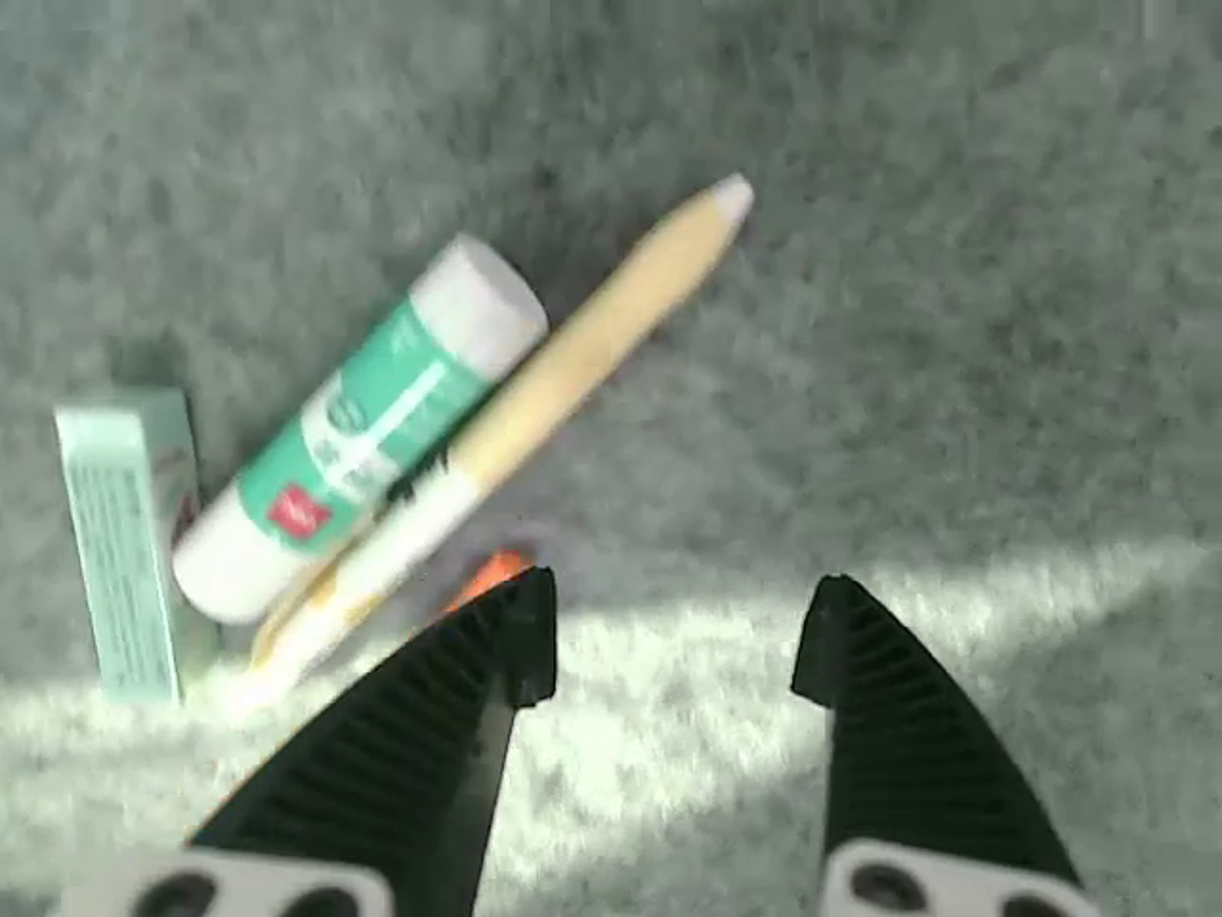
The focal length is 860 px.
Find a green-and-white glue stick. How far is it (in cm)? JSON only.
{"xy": [365, 453], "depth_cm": 14.6}
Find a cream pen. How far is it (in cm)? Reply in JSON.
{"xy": [573, 354], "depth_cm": 14.7}
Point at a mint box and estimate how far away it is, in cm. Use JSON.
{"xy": [119, 543], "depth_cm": 15.5}
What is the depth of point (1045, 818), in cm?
8.3
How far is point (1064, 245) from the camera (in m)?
0.146
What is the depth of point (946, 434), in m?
0.158
